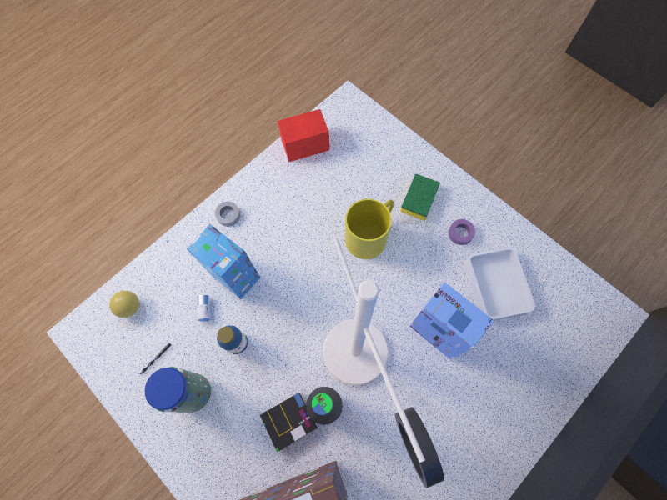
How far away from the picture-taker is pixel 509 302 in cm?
93.4

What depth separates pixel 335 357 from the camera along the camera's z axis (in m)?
0.891

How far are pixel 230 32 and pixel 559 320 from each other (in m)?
2.079

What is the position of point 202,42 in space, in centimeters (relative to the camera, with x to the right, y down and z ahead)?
(-65.8, -103.7, 224.9)

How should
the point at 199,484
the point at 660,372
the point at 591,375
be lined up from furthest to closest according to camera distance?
the point at 591,375
the point at 199,484
the point at 660,372

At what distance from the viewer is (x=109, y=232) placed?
6.227 feet

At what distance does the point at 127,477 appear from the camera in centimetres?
157.2

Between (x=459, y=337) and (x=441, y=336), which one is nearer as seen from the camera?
(x=459, y=337)

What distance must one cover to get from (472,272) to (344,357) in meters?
0.317

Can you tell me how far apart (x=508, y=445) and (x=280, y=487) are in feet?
1.402

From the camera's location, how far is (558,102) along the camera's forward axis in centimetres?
208.5

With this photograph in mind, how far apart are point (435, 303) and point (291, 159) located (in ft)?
1.645

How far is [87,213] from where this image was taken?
6.336ft

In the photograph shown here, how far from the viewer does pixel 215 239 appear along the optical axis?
81.9cm

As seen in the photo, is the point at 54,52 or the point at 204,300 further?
the point at 54,52

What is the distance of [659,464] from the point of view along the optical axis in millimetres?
1312

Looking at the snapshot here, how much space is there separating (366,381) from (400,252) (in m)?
0.285

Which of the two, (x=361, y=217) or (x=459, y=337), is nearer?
(x=459, y=337)

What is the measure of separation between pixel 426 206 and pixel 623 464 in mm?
1103

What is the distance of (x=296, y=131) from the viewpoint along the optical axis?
3.290 ft

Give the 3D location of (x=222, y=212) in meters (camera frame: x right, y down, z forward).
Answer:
(-0.252, -0.086, 1.016)

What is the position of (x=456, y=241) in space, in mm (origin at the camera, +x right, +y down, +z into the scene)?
(266, -19, 973)

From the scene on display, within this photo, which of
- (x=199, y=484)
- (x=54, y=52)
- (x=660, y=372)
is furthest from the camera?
(x=54, y=52)
